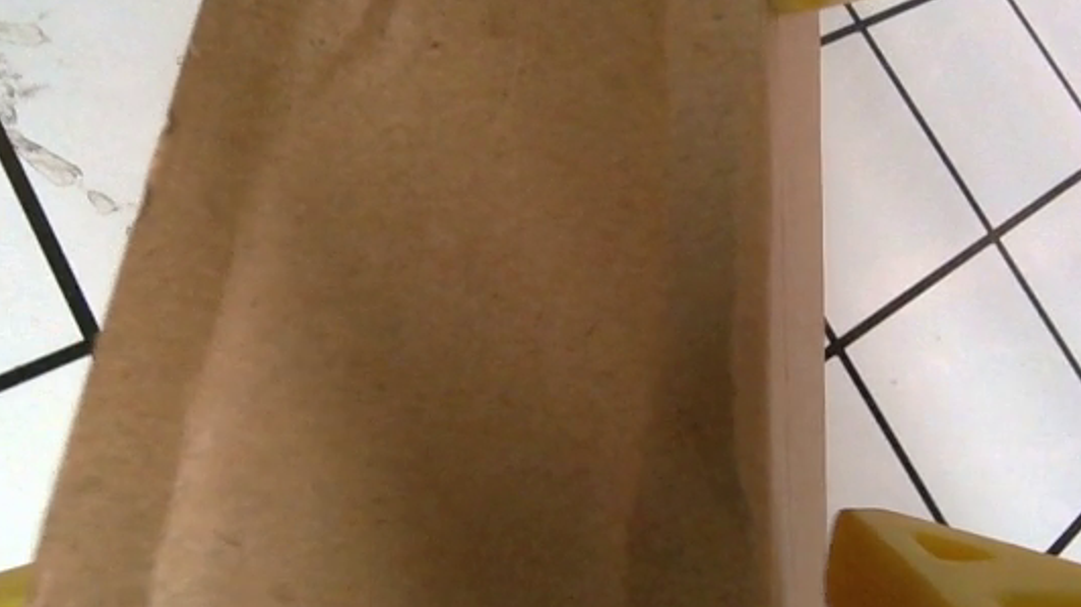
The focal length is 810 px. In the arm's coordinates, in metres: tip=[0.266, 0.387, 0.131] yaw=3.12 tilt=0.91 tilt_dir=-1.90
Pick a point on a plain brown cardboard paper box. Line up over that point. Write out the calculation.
Plain brown cardboard paper box: pixel (443, 453)
Going straight down, the gripper lands at: (535, 556)
Error right in the picture ≈ -0.022 m
Error up in the picture ≈ 0.006 m
Picture right, in the arm's axes = (cos(yaw), sin(yaw)) = (cos(3.12), sin(3.12)) = (-1.000, 0.022)
Picture up, in the arm's axes = (-sin(yaw), cos(yaw)) = (-0.022, -1.000)
Move = error right * picture right + error up * picture up = -0.022 * (-1.000, 0.022) + 0.006 * (-0.022, -1.000) = (0.022, -0.006) m
Goal = tip + move = (0.266, 0.387) + (0.022, -0.006) = (0.288, 0.381) m
Distance to move = sqrt(0.022^2 + (-0.006)^2) = 0.023 m
Lined up already (within 0.02 m)? 0.023 >= 0.02, so no
